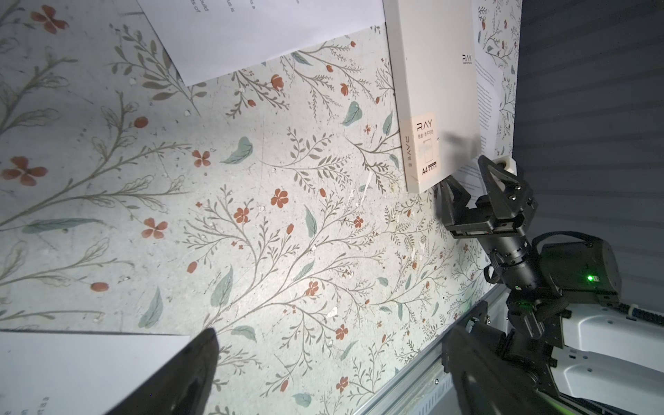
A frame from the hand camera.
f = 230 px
1. Estimate how far from the lens the paper at (218, 38) is. Give it in cm. Format: JSON
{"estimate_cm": 17.0}
2. Sideways distance, fingertips to the paper at (218, 38)? Give it in cm. Format: JSON Use signs: + is right.
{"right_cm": -8.1}
3. how far up or down should you move the gripper, in its own frame, to line up on the paper at (218, 38)? Give it in cm. Format: JSON Use signs: + is down.
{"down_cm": -11.5}
